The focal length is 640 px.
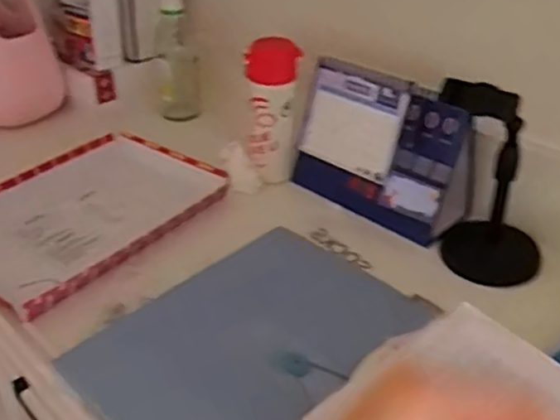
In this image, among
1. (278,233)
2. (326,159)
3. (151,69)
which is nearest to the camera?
(278,233)

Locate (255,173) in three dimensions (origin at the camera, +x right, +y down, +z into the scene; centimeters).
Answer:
(-3.4, -5.1, 88.9)

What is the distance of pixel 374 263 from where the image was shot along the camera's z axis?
0.78m

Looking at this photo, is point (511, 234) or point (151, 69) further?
point (151, 69)

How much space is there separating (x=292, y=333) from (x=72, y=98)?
0.59m

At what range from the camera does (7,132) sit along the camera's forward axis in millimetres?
1012

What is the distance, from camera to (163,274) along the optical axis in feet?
2.45

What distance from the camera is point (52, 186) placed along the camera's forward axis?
869mm

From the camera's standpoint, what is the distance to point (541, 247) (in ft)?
2.48

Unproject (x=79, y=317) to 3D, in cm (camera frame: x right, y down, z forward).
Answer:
(-22.1, 11.9, 69.7)

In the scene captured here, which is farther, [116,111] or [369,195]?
[116,111]

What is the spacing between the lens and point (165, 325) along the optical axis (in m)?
0.69

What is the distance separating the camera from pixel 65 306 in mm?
700

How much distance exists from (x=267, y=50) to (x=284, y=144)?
0.13 m

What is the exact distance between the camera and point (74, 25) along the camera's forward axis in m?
1.01

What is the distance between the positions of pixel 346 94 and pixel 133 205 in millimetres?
316

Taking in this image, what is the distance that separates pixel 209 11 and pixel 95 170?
16.16 inches

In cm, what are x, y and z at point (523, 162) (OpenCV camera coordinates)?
(27.2, -5.3, 73.1)

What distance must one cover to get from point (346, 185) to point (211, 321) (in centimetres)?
27.1

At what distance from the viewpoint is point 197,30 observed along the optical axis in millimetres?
1130

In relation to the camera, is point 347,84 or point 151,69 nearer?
point 347,84

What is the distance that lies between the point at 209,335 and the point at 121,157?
336 mm

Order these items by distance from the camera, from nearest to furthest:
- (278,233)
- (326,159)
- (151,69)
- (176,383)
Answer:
(176,383) < (278,233) < (326,159) < (151,69)
